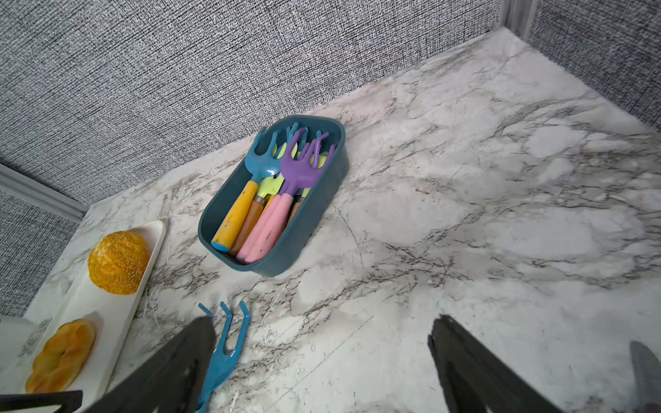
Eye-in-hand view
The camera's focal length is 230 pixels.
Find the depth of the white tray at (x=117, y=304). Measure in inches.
Around 16.5 inches

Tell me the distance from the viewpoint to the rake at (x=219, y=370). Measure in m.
Around 0.284 meters

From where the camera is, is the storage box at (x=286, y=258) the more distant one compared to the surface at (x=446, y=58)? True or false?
False

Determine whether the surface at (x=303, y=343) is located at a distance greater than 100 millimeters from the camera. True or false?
True

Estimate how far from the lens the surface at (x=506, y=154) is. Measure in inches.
Around 11.6 inches

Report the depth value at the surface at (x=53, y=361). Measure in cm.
Around 36.7 centimeters

